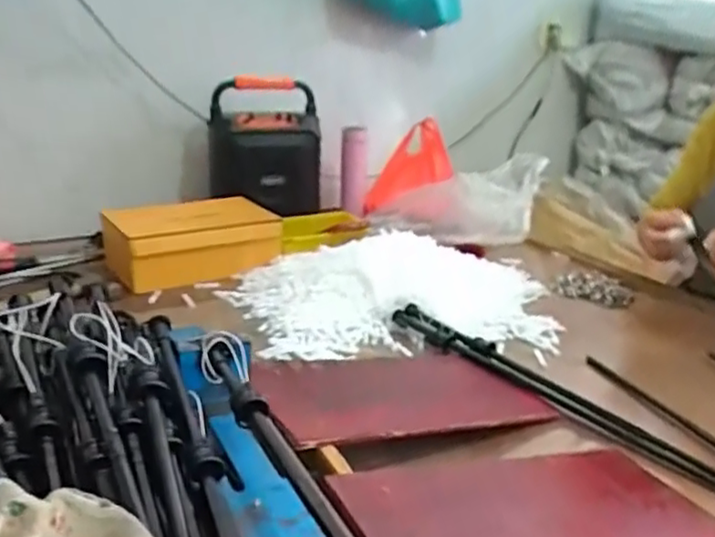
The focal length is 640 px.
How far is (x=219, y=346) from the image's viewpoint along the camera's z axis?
605mm

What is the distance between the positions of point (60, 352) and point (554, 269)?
1001mm

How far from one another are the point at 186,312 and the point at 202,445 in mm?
570

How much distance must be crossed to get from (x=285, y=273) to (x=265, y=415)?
0.593m

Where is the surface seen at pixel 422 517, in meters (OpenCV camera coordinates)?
(0.050, 0.192, 0.494)

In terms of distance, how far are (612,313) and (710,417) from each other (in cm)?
29.7

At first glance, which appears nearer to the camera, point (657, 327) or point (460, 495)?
point (460, 495)

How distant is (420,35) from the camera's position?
1637 millimetres

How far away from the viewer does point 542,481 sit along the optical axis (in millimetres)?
581

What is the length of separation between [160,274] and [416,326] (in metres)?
0.484

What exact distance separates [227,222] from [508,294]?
0.535 meters

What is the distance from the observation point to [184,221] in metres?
1.170

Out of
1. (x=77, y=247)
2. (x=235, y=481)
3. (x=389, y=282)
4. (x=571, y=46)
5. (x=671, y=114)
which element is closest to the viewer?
(x=235, y=481)

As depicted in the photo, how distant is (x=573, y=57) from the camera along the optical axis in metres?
1.907

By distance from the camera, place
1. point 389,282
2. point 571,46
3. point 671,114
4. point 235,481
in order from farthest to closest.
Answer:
point 571,46, point 671,114, point 389,282, point 235,481

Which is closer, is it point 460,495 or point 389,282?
point 460,495

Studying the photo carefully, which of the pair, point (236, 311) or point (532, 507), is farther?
point (236, 311)

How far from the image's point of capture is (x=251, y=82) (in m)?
1.281

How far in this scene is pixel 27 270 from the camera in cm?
113.5

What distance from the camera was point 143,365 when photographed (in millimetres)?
529

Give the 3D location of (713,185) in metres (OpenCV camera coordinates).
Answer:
(0.603, -0.140, 1.085)

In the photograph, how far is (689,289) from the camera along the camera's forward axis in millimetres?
1155

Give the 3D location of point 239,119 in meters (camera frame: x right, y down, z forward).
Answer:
(-0.247, -0.312, 1.340)
